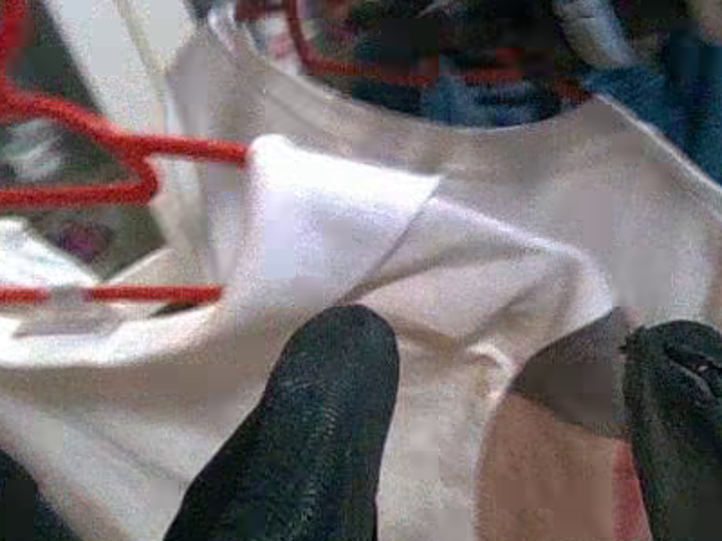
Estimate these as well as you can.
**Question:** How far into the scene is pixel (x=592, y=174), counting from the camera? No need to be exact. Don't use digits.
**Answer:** Thirty-one centimetres

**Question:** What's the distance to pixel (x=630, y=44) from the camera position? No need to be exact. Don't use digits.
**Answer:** Twenty-three centimetres

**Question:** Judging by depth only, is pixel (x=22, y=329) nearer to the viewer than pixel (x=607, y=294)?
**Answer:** No

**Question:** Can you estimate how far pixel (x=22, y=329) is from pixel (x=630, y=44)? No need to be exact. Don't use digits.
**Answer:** Twenty-four centimetres

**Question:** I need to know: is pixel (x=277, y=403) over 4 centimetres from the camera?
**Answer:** Yes

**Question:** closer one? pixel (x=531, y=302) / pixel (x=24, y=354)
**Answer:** Pixel (x=531, y=302)

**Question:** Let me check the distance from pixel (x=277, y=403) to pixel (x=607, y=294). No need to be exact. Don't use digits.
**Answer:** Eighteen centimetres

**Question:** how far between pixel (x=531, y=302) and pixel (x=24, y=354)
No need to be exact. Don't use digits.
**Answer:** Eighteen centimetres

